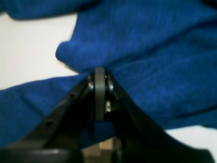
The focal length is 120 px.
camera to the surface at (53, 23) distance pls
15.5 cm
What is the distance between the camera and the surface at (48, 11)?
15.8 cm
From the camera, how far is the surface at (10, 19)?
17.4 cm
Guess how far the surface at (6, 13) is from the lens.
18.1 cm
